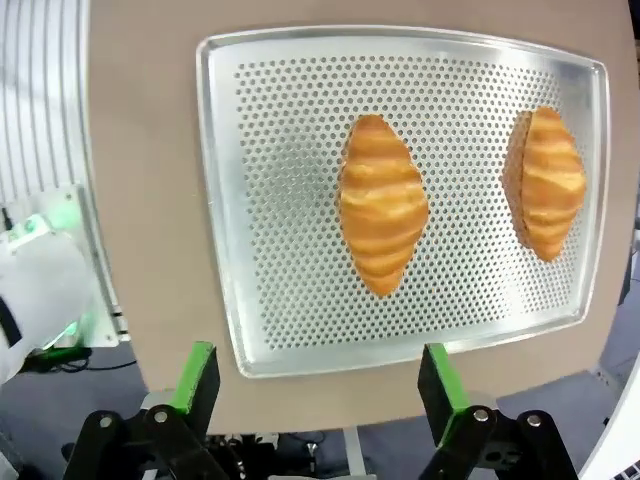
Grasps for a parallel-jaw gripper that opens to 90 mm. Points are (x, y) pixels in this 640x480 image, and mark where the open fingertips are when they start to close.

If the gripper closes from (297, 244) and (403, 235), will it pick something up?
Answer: No

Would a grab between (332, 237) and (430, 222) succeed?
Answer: Yes

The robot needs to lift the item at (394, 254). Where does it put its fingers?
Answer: [[326, 209], [433, 210]]

